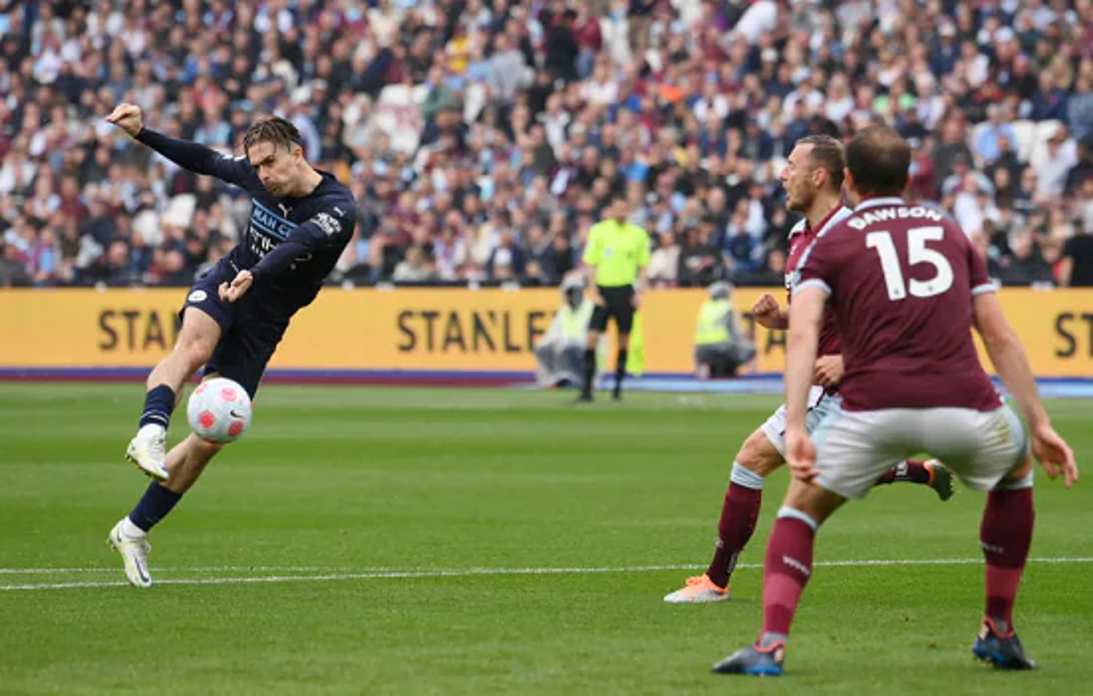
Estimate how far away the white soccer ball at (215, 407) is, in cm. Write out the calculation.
Opposite edges: (220, 377), (220, 444)
Actual size ≈ 31.1 cm
Size in the image = 444 - 377 = 67 px
Focal length ≈ 4110 px
Distance from the camera = focal length · actual size / size in the image = 4110 · 31.1 / 67 = 1907.8 cm
